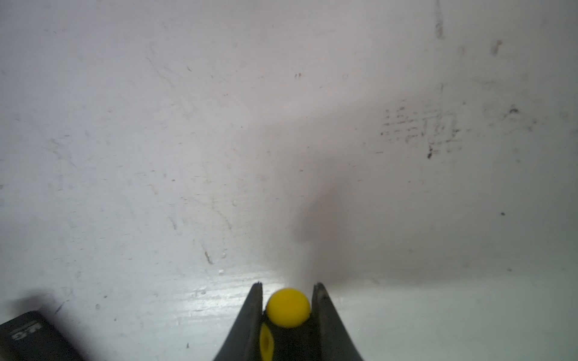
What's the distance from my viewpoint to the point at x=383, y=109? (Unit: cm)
about 11.9 cm
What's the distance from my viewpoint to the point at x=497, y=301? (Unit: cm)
about 11.3 cm
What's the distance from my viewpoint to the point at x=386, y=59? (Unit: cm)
about 11.8 cm
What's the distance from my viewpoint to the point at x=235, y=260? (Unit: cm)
about 12.9 cm
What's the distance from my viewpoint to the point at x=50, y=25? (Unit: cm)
about 14.2 cm
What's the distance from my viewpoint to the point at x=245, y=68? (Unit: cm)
about 12.7 cm
